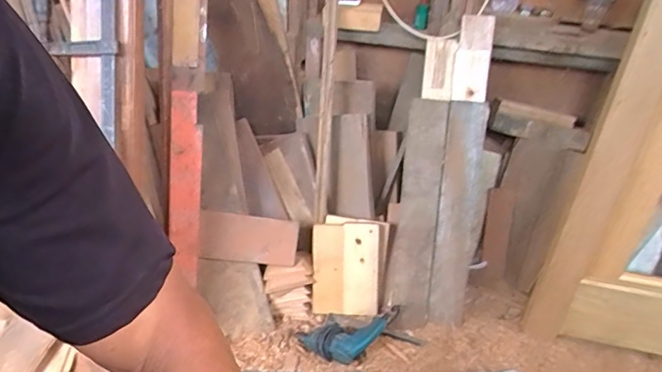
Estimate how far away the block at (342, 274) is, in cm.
137.6
